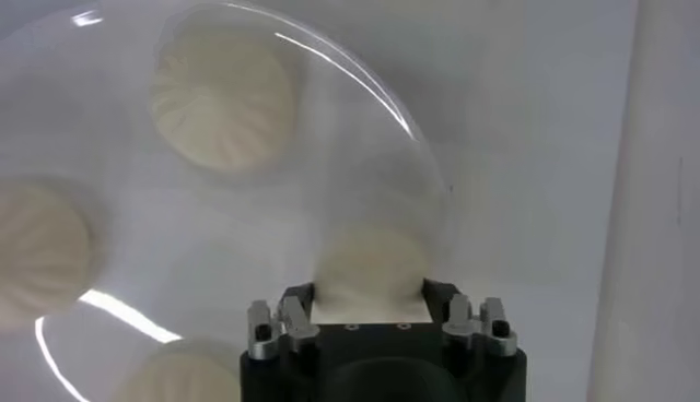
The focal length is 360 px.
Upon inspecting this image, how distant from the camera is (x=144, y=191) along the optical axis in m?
0.243

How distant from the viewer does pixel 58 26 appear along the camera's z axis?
0.230 m

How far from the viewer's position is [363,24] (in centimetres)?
24.7

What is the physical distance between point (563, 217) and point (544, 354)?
110 millimetres

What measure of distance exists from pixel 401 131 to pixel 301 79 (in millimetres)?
79

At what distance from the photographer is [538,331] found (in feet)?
0.932

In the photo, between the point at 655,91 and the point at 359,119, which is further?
the point at 655,91

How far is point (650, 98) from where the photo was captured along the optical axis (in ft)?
0.988

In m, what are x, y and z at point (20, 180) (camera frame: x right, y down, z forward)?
(-0.216, -0.017, 0.231)

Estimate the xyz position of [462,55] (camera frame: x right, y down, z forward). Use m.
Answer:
(0.080, -0.112, 0.264)

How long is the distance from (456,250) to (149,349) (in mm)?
216

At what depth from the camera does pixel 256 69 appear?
0.773 feet

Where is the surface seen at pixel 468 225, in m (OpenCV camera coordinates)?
(0.086, 0.013, 0.268)

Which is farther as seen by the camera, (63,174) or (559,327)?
(559,327)

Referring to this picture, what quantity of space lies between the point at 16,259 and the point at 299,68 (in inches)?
8.50

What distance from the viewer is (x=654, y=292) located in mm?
304

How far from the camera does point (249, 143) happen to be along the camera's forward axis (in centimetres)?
23.8

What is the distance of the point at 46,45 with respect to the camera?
229mm

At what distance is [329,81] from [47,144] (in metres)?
0.188

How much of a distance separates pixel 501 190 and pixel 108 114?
0.281m

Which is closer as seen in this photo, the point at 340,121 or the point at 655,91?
the point at 340,121
